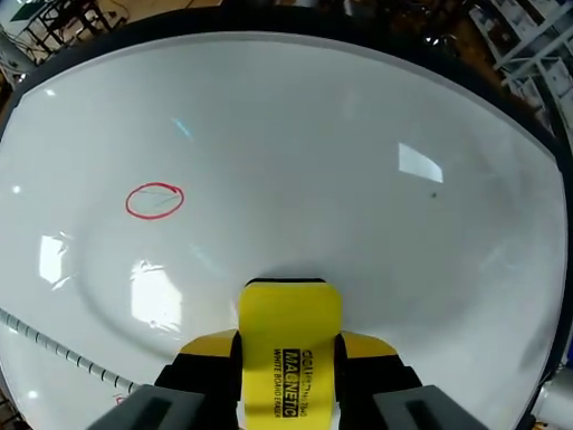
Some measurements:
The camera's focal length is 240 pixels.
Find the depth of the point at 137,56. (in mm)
Roughly 152 millimetres.

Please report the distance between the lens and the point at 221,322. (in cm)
Roughly 12.5 centimetres.

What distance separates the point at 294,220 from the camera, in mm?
Roughly 135 millimetres.

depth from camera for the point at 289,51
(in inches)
Roughly 6.1 inches.

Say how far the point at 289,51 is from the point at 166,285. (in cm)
Roughly 18.9 centimetres.

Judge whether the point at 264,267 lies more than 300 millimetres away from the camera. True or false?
False.

